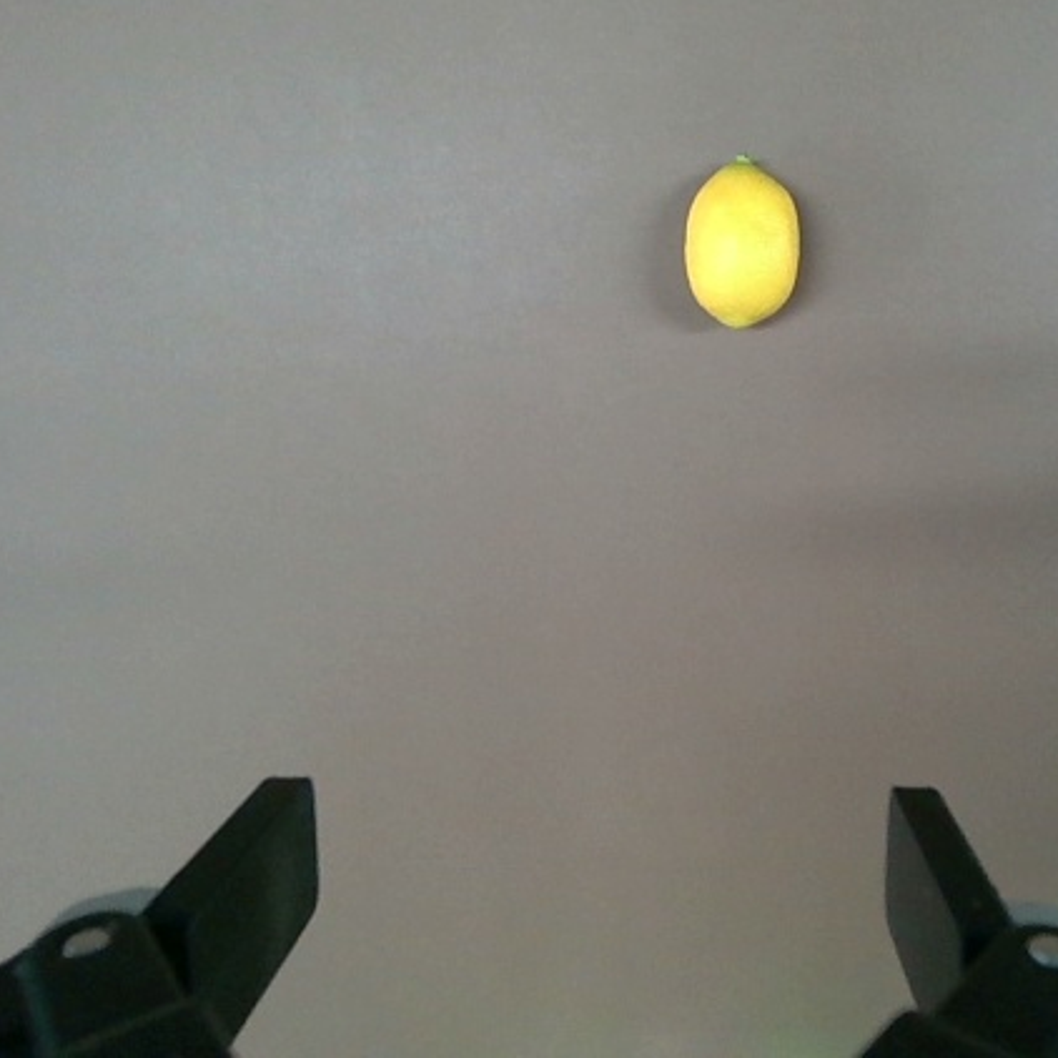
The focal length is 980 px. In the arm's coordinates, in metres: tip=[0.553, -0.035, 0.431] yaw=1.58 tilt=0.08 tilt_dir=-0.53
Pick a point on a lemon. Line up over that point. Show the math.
Lemon: at (743, 236)
Going straight down, the gripper lands at: (677, 457)
Offset right in the picture ≈ 0.039 m
Offset up in the picture ≈ 0.127 m
Picture right, in the arm's axes = (cos(yaw), sin(yaw)) = (cos(1.58), sin(1.58)) = (-0.009, 1.000)
Picture up, in the arm's axes = (-sin(yaw), cos(yaw)) = (-1.000, -0.009)
Move = offset right × picture right + offset up × picture up = 0.039 × (-0.009, 1.000) + 0.127 × (-1.000, -0.009) = (-0.127, 0.038) m
Goal = tip + move = (0.553, -0.035) + (-0.127, 0.038) = (0.426, 0.003) m
Length of the move = √((-0.127)² + 0.038²) = 0.133 m
Already lined up (within 0.02 m)? 0.133 ≥ 0.02, so no
